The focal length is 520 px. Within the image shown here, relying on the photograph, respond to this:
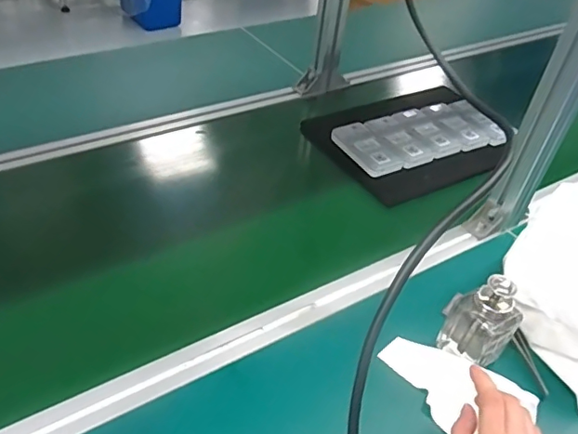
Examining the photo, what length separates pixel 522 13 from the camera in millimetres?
1477

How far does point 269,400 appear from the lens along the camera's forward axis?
52.9 cm

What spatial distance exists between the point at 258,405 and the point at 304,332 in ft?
0.35

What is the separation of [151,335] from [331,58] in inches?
23.41

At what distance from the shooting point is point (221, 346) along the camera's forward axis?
22.42 inches

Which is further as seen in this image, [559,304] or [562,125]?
[562,125]

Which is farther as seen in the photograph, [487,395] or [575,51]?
[575,51]

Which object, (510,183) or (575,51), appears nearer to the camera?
(575,51)

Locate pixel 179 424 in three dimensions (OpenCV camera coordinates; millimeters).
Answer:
(-106, 201, 501)

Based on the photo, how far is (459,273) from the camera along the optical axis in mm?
679

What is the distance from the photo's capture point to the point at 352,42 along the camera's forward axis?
1378 millimetres

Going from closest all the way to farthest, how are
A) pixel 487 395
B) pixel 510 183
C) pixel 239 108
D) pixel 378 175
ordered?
pixel 487 395 < pixel 510 183 < pixel 378 175 < pixel 239 108

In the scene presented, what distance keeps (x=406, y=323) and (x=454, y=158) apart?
1.126ft

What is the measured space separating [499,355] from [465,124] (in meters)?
0.45

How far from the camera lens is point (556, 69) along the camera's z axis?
0.61 meters

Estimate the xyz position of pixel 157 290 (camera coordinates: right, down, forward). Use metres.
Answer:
(-0.180, 0.100, 0.706)

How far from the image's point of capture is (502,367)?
1.921 feet

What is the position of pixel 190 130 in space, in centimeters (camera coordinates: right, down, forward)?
(-16.8, -14.6, 88.0)

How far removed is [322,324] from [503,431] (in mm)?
227

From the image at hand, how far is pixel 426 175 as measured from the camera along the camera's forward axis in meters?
0.82

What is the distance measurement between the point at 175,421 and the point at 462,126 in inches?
26.39

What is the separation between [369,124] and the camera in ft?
2.92

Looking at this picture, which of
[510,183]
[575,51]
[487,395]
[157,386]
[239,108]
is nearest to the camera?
[487,395]
